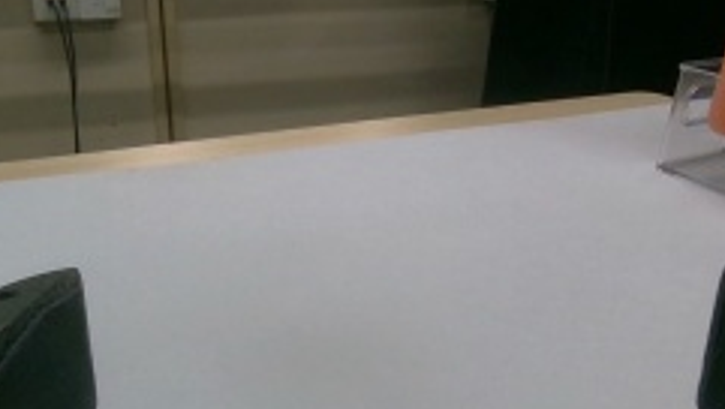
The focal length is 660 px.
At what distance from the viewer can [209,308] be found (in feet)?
0.947

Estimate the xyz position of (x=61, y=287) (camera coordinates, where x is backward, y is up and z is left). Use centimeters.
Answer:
(-8.3, -1.1, 4.0)

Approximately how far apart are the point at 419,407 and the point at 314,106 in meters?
1.542

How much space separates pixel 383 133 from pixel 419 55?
51.82 inches

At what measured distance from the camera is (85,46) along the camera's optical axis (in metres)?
1.389

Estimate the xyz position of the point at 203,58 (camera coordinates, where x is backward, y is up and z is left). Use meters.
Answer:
(-1.539, 0.340, 0.375)

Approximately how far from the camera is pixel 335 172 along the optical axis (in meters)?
0.443

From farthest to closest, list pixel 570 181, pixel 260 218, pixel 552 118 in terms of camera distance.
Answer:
pixel 552 118
pixel 570 181
pixel 260 218

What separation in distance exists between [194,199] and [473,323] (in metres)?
0.190

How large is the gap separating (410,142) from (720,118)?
207 millimetres

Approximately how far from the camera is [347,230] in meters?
0.367

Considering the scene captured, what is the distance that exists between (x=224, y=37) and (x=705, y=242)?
1346 mm

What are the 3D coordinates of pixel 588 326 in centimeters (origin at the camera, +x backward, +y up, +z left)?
(-29.4, -5.5, -10.0)

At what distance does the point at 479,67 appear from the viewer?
197.2 cm

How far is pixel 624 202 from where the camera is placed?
42.5 centimetres

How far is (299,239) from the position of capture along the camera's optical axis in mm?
354

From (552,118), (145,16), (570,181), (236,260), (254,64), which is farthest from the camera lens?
(254,64)

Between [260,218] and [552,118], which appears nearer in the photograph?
[260,218]

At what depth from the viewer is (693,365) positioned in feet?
0.886

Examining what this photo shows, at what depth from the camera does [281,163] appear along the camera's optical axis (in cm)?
45.2

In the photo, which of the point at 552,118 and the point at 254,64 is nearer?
the point at 552,118

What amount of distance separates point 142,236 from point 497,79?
1.331 meters

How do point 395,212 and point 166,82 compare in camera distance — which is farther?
point 166,82
